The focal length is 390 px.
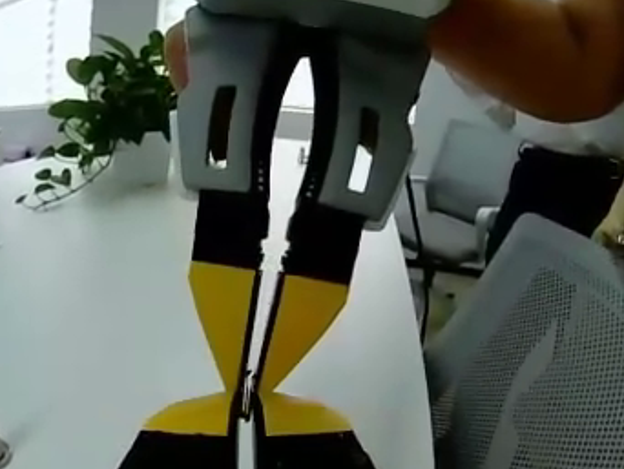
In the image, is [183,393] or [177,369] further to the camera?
[177,369]

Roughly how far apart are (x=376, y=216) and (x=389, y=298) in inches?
13.36

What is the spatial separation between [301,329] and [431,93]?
2350 millimetres

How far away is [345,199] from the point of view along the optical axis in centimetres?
11.7

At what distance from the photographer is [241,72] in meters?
0.112

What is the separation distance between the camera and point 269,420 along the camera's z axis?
9.2cm

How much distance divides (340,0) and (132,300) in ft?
1.205

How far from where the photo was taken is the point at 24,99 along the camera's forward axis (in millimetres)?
2731

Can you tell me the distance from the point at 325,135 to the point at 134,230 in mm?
521

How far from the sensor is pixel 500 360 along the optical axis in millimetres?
265

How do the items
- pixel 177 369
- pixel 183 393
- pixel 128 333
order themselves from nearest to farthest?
pixel 183 393 < pixel 177 369 < pixel 128 333

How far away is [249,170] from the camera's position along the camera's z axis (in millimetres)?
114

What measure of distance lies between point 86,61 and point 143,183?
1.030 feet

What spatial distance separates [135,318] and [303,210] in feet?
0.964

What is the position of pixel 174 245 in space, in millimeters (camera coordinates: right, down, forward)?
(-195, 16, 523)

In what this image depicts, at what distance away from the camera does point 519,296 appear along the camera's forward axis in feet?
0.914

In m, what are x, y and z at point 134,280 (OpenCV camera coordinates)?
(-0.205, 0.055, 0.412)

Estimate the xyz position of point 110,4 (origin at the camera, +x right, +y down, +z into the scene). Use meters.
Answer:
(-1.477, -1.801, 2.289)

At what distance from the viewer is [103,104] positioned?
2.206 ft

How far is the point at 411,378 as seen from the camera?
1.011 ft

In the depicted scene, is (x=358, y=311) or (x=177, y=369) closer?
(x=177, y=369)

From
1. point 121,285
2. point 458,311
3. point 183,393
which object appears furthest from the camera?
point 121,285

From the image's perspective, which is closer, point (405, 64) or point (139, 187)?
point (405, 64)
